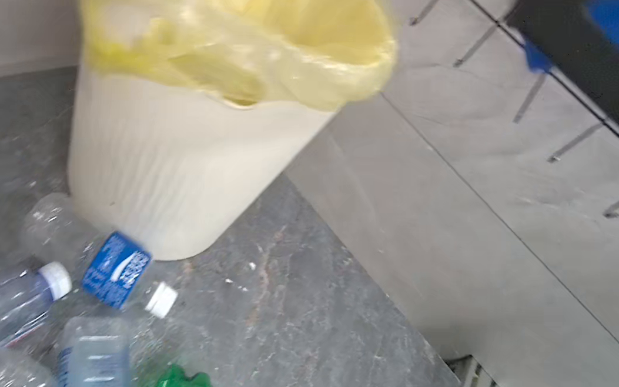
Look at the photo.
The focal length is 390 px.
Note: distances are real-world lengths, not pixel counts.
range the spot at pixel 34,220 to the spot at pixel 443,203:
54.8 cm
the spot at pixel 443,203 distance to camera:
64.2 cm
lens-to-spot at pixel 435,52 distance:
58.1 cm
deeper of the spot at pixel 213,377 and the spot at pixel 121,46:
the spot at pixel 213,377
